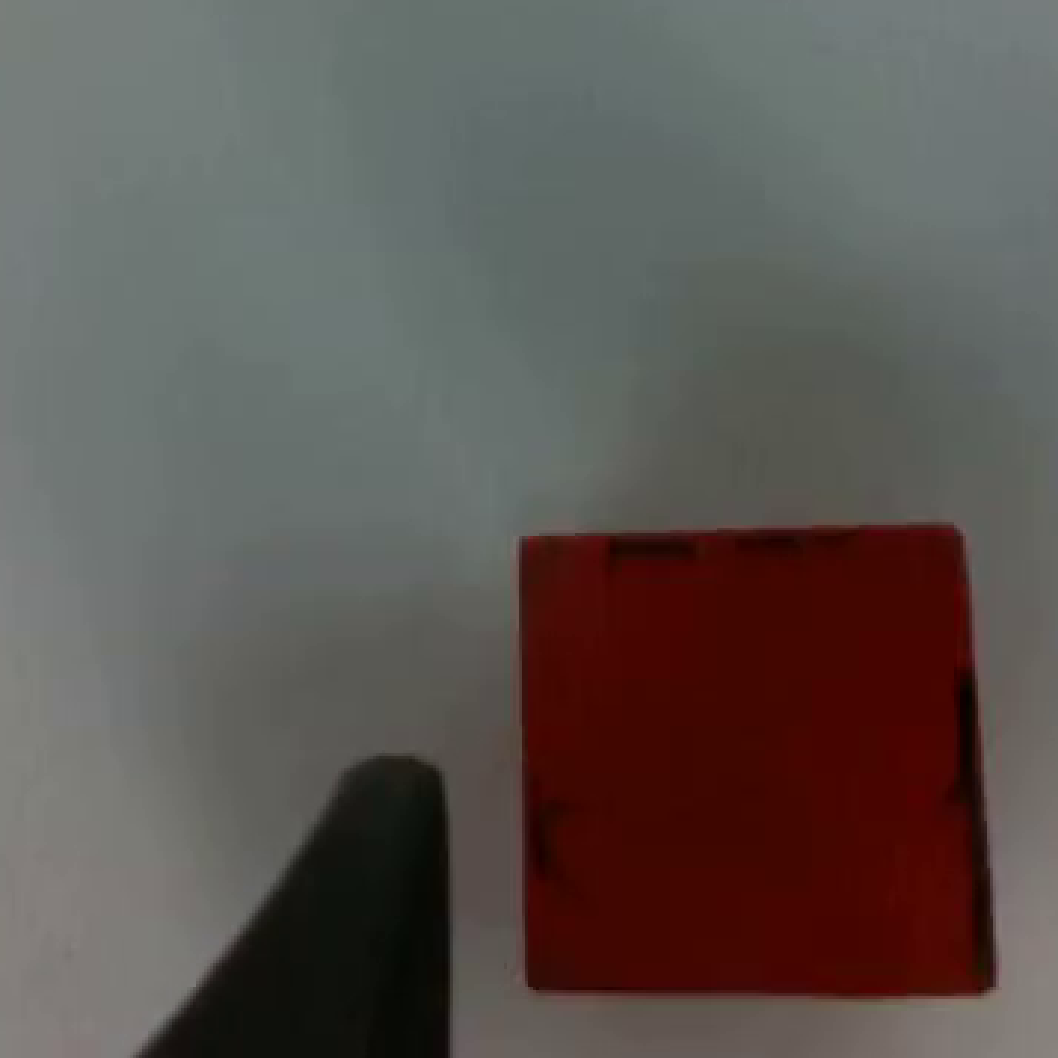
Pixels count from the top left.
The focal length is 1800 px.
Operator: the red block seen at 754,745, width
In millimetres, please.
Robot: 49 millimetres
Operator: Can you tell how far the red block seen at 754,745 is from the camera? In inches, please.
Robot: 7.7 inches
